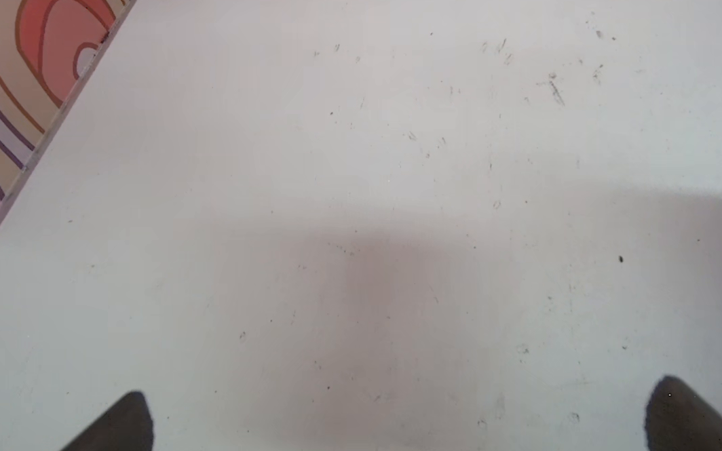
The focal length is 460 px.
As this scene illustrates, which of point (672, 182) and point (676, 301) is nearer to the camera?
point (676, 301)

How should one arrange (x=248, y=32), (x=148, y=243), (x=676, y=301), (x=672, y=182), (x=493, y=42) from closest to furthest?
(x=676, y=301)
(x=672, y=182)
(x=148, y=243)
(x=493, y=42)
(x=248, y=32)

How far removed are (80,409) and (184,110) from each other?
0.526ft

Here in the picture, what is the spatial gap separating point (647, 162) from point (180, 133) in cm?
26.4

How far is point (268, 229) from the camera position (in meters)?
0.24

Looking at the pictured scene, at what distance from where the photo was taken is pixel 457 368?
20.3cm

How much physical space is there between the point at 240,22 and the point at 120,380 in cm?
22.3

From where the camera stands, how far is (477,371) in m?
0.20

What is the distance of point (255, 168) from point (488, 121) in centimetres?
13.4

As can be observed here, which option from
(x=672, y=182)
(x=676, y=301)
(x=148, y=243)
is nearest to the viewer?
(x=676, y=301)

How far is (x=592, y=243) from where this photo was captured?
0.21 m

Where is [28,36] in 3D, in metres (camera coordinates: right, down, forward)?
(-0.249, -0.133, 0.333)

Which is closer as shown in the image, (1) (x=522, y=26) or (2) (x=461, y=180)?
(2) (x=461, y=180)

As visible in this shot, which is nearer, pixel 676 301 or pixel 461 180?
pixel 676 301

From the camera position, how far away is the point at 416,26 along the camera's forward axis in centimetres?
28.9

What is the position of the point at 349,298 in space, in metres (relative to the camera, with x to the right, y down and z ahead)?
(-0.005, 0.031, 0.222)

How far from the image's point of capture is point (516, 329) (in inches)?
8.09

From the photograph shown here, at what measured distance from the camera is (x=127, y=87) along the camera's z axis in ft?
0.99

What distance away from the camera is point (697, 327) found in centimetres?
19.5

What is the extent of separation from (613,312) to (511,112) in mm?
109

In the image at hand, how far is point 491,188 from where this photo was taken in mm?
234

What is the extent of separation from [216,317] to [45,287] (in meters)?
0.10

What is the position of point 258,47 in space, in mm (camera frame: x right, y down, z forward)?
(-70, -114, 301)
